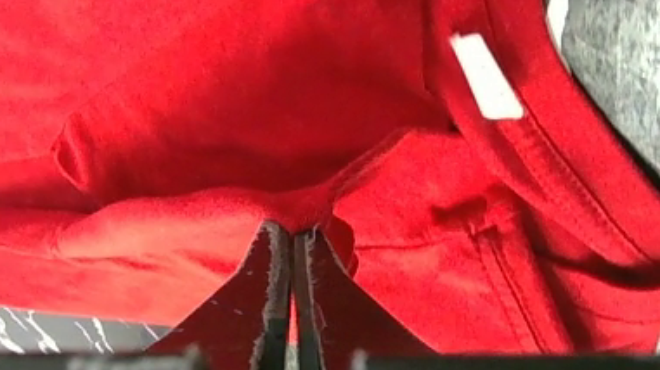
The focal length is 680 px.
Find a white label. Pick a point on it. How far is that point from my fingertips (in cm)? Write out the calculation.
Where the fingertips would meet: pixel (291, 230), depth: about 14.9 cm
White label: pixel (494, 95), depth: about 20.2 cm
Forward = object depth - fingertip depth = 20.2 - 14.9 = 5.3 cm
Right of the fingertips: about 6.0 cm
Down from the fingertips: about -3.3 cm
Straight-line distance = sqrt(forward^2 + right^2 + down^2) = sqrt(5.3^2 + 6.0^2 + (-3.3)^2) = 8.7 cm
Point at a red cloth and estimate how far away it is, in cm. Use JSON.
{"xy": [160, 35], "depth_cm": 25.8}
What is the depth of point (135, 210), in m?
0.30
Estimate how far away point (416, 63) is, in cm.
21.4
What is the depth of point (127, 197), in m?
0.32
